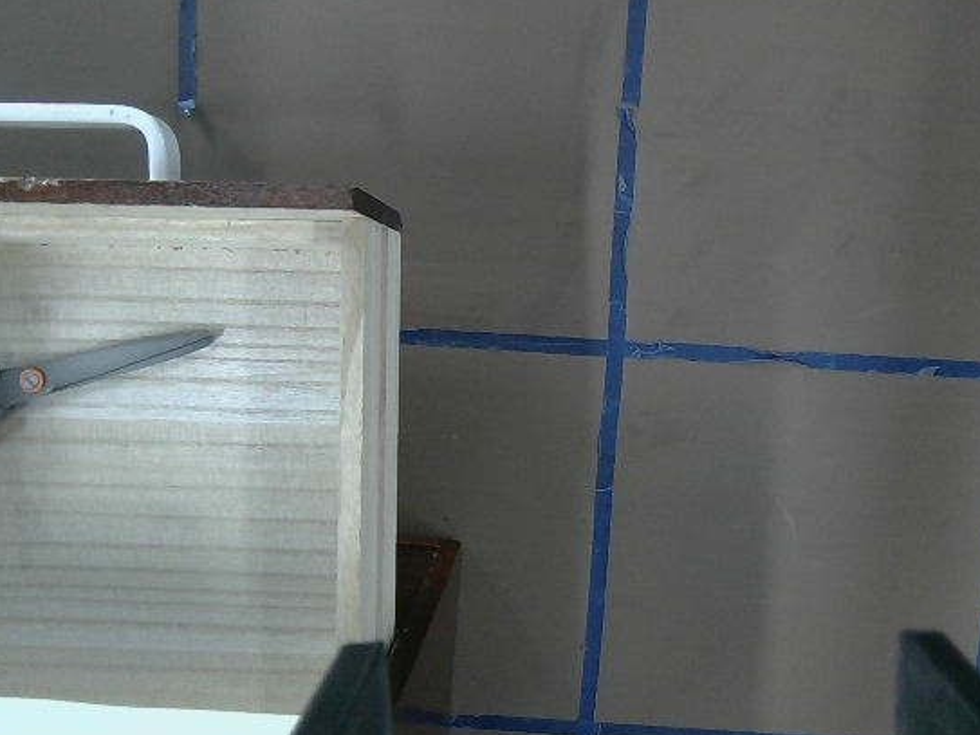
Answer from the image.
the white handle @ x=55, y=116 horizontal side vs hand: left
pre-approach end effector alignment for the scissors (centimeters): left: 25.7, up: 2.0
remaining stroke from the fingertips to the scissors (centimeters): 21.6
the white handle @ x=55, y=116 offset from the fingertips along pointing direction (centimeters): 18.5
